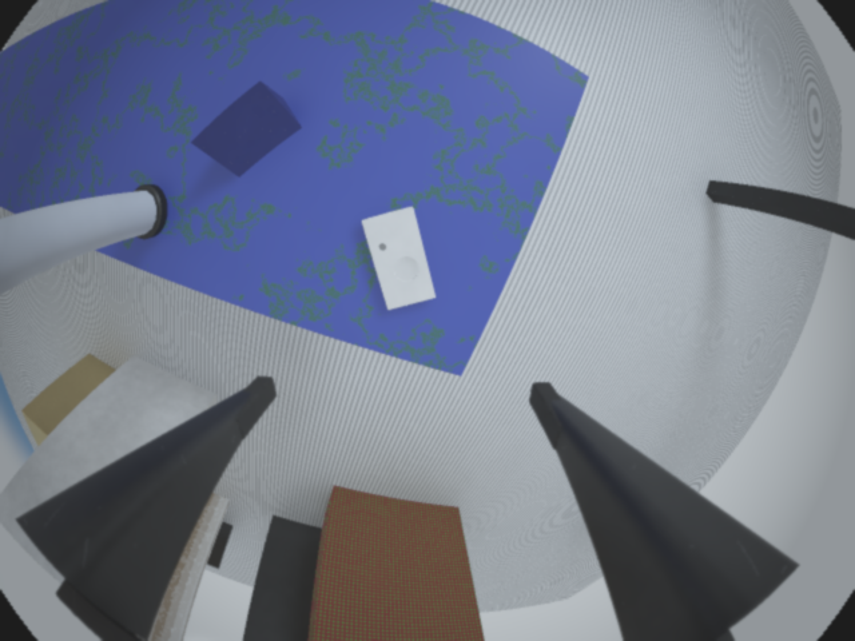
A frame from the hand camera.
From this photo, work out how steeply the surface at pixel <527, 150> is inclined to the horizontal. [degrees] 0
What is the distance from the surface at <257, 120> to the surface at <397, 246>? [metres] 0.253
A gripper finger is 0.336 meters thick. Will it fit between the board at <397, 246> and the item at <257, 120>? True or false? False.
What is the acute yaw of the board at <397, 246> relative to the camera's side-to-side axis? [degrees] 76
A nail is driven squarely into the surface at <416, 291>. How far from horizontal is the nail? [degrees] 90
